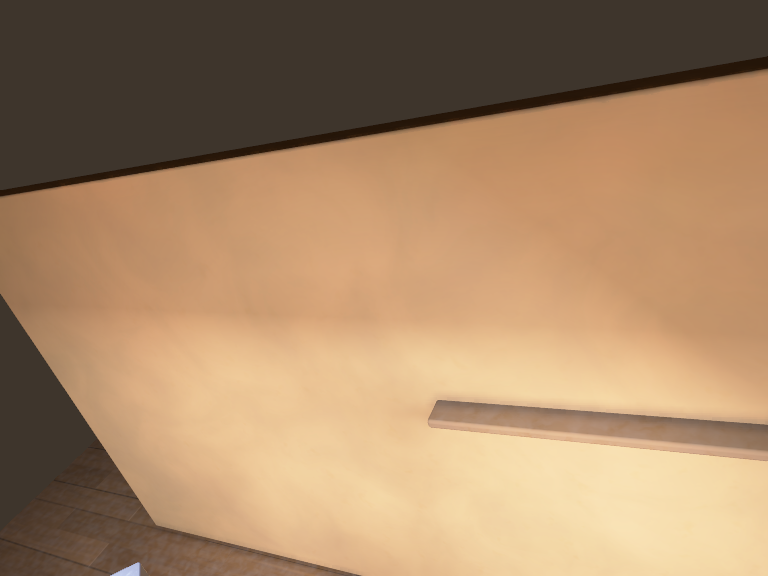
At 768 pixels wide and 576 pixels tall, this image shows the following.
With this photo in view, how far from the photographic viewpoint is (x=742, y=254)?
44.80 inches

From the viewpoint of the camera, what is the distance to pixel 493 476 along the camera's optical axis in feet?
5.845

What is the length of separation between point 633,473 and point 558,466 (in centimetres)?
19.8

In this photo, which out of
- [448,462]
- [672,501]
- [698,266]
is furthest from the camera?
[448,462]

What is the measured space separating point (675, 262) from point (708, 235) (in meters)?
0.084

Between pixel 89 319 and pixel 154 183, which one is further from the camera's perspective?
pixel 89 319

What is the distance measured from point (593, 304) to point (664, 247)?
0.207 metres

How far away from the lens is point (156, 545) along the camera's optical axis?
2924 millimetres

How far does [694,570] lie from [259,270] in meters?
1.531

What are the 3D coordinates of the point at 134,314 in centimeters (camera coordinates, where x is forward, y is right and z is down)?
(207.4, -89.9, 9.6)

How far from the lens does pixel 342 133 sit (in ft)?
4.638

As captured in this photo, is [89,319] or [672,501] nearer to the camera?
[672,501]

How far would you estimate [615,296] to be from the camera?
1.294 m

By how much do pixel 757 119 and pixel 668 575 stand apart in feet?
4.471

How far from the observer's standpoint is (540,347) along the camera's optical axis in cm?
145.0

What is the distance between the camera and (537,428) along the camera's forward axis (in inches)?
58.82

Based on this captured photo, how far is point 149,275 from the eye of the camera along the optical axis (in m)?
1.918

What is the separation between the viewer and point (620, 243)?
1.224 m

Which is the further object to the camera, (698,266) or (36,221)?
(36,221)

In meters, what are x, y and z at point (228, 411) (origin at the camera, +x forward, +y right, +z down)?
(2.174, -0.587, 0.467)

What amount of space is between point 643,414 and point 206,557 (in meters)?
2.237

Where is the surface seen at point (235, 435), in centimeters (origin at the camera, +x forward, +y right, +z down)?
(224.6, -58.0, 57.6)

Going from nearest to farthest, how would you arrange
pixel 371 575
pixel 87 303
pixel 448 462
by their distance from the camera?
pixel 448 462
pixel 87 303
pixel 371 575
